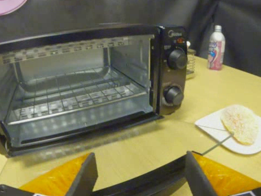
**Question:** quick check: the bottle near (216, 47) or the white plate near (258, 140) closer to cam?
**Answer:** The white plate.

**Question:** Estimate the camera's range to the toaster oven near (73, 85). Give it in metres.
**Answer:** Approx. 0.410 m.

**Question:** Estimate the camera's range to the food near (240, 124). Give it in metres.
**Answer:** Approx. 0.275 m.

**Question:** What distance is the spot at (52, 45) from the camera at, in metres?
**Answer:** Approx. 0.187 m.

